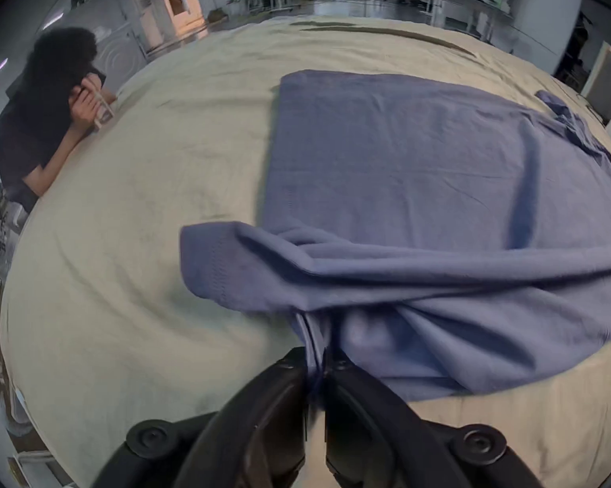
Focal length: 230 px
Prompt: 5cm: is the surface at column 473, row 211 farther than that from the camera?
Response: yes

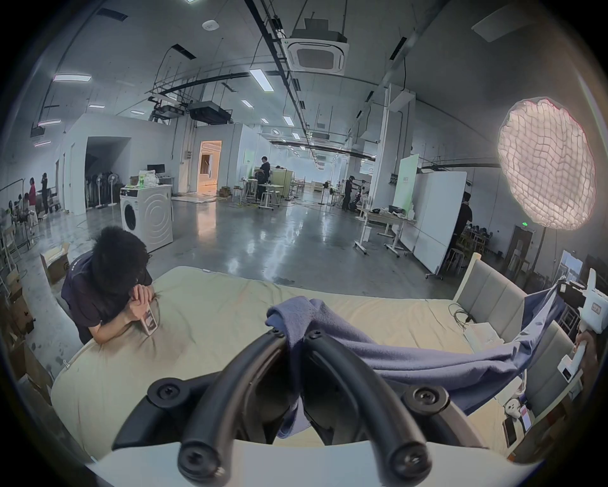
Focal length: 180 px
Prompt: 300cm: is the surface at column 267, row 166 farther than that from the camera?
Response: yes

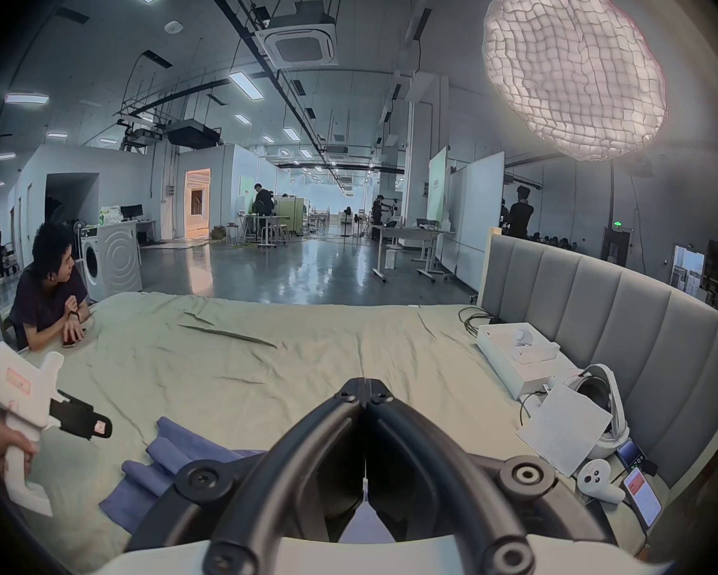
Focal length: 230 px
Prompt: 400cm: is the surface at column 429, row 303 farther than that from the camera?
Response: no

